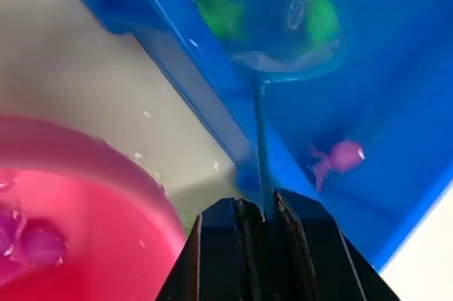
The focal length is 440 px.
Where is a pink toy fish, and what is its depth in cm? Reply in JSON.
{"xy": [347, 155], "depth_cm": 24.1}
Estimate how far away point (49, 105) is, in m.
0.173
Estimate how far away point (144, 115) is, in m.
0.200
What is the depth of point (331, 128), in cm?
24.7
